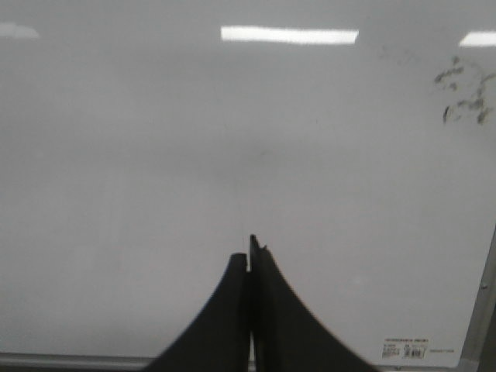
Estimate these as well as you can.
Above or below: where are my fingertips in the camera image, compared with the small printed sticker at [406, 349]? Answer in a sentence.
In the camera image, the fingertips are above the small printed sticker at [406, 349].
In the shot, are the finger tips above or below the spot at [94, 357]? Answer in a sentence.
In the shot, the finger tips are above the spot at [94, 357].
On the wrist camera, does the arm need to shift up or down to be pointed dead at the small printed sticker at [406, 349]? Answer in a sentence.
In the wrist camera frame, the gripper points at the small printed sticker at [406, 349] by going down.
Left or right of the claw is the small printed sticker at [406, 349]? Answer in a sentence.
For alignment with the small printed sticker at [406, 349], the direction of travel is right.
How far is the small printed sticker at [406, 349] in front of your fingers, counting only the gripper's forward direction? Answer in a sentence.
The forward distance from the fingertips along the approach axis to the small printed sticker at [406, 349] is 0.214 m.
